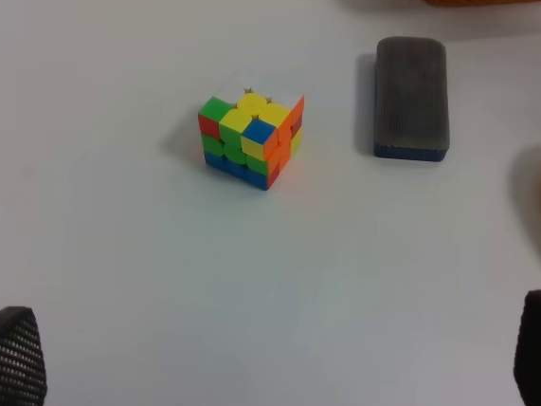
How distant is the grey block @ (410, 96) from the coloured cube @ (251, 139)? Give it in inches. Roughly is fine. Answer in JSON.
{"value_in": 4}
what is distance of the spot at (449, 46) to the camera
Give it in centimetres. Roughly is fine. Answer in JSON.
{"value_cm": 38}
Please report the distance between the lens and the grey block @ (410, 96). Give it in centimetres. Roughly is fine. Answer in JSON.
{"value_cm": 35}
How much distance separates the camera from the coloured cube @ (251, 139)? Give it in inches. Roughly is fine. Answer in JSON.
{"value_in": 12}
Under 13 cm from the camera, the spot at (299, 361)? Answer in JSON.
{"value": false}
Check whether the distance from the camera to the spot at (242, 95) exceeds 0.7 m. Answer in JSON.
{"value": false}
